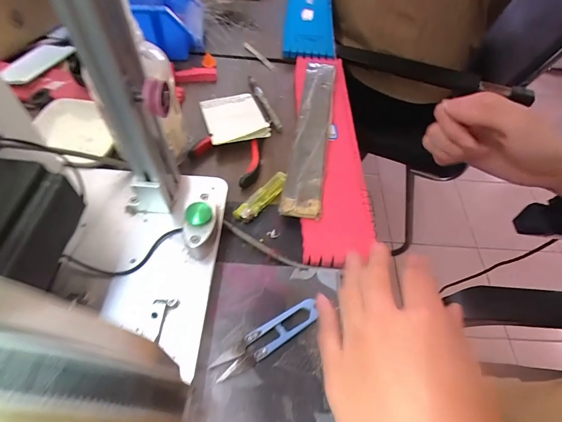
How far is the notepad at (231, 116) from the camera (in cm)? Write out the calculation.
Opposite edges: (206, 125), (263, 115)
Actual size parallel to the image plane ~ 7.5 cm
Apparent size = sqrt((263 - 206)**2 + (125 - 115)**2) = 58 px
Focal length ~ 330 px
Depth = focal length * actual size / apparent size = 330 * 7.5 / 58 = 42.7 cm
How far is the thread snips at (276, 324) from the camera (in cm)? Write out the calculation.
Opposite edges: (209, 368), (314, 298)
Actual size parallel to the image plane ~ 10.8 cm
Apparent size = sqrt((314 - 209)**2 + (368 - 298)**2) = 126 px
Depth = focal length * actual size / apparent size = 330 * 10.8 / 126 = 28.3 cm
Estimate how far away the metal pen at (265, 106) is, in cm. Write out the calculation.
Opposite edges: (248, 77), (282, 131)
Actual size parallel to the image plane ~ 8.8 cm
Apparent size = sqrt((282 - 248)**2 + (131 - 77)**2) = 64 px
Depth = focal length * actual size / apparent size = 330 * 8.8 / 64 = 45.4 cm
